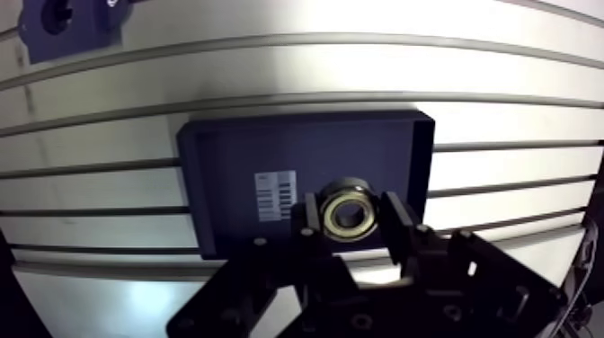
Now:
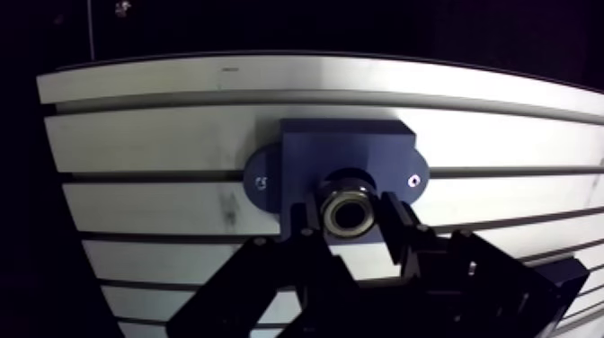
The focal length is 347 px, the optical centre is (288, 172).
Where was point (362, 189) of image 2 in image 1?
moved
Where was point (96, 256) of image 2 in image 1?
out of view
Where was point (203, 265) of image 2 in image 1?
[13, 107]
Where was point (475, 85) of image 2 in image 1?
out of view
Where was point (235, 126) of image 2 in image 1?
out of view
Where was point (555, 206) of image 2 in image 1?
[322, 23]
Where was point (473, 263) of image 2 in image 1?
on the gripper
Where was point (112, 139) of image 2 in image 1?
out of view
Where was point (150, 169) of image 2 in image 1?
out of view
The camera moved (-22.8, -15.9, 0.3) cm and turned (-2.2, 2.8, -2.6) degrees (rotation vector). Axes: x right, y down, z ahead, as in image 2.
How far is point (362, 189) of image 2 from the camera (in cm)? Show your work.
Same point in image 1: it moved, so can't triangulate
Depth ≈ 17.5 cm
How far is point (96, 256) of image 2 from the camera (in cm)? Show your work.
Same point in image 1: out of view, so can't triangulate
Depth ≈ 23.8 cm
